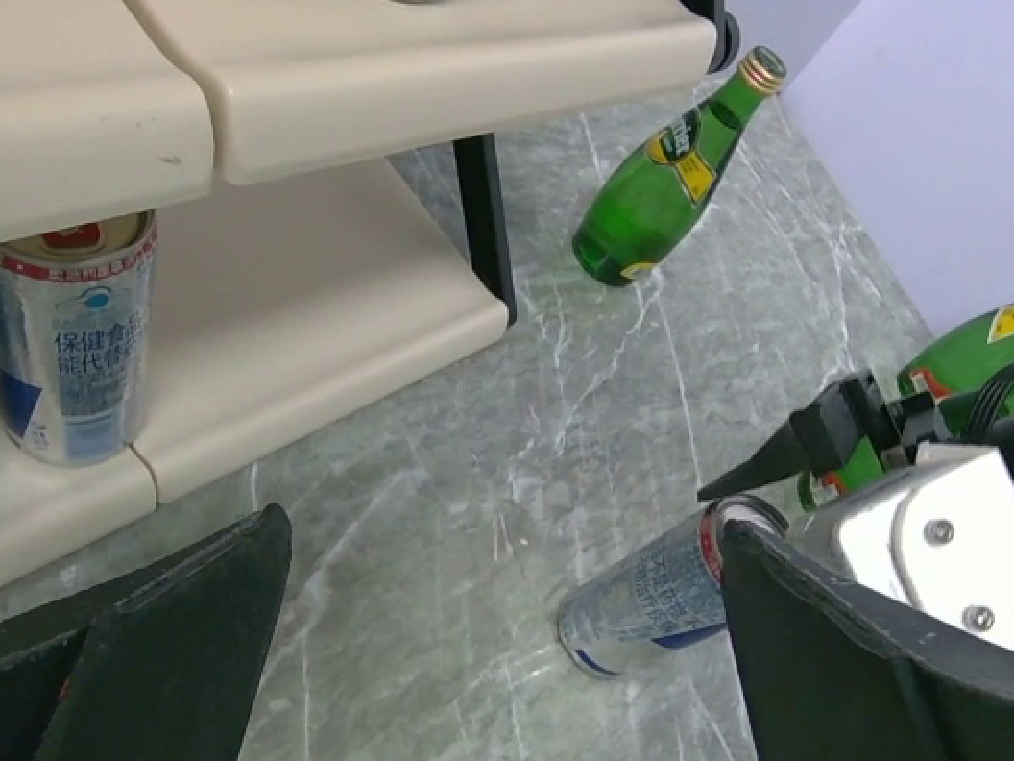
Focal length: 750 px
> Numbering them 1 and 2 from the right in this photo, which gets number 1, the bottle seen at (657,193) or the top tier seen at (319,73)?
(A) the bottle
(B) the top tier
(A) the bottle
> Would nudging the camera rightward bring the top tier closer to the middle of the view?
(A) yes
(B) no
(B) no
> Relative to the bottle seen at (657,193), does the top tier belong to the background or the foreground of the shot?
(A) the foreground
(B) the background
(A) the foreground
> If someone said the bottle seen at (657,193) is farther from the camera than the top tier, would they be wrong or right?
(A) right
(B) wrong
(A) right
